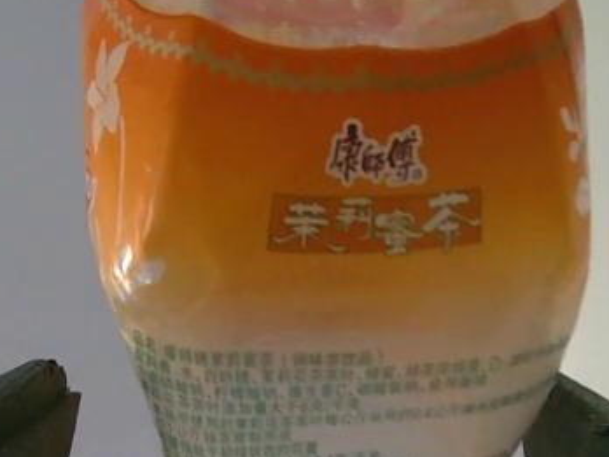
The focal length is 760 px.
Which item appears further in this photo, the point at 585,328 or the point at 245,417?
the point at 585,328

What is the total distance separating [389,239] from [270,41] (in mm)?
24

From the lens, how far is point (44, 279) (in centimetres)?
67.0

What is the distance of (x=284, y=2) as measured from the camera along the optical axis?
84 mm

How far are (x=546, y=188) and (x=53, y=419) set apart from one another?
98mm

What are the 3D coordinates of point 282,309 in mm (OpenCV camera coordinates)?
(-2, 9, 85)

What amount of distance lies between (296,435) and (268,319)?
0.065ft

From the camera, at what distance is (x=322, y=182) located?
80 millimetres

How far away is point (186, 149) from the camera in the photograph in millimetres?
79

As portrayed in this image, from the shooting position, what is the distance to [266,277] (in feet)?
0.272

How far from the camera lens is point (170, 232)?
0.265ft

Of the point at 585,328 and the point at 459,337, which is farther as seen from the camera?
the point at 585,328

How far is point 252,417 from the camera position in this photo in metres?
0.095

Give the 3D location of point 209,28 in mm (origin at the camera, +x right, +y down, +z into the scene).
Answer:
(-10, -21, 82)

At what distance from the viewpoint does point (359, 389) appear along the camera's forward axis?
94 mm

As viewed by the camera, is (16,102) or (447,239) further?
(16,102)

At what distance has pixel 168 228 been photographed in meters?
0.081

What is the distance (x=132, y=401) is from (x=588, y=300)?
0.416 metres

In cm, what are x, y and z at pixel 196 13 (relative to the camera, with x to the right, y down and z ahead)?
(-1.1, -2.3, 8.3)

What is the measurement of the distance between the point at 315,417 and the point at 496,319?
0.026 meters

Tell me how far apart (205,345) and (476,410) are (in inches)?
1.50
